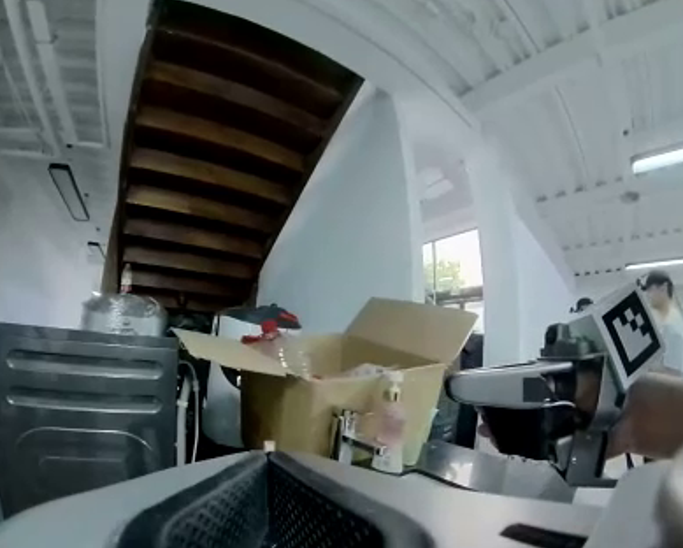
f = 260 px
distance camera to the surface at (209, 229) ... 80.1 in
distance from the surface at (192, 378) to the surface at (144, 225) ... 66.1 in
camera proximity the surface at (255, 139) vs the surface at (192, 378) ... the surface at (192, 378)
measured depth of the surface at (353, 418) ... 22.7 in
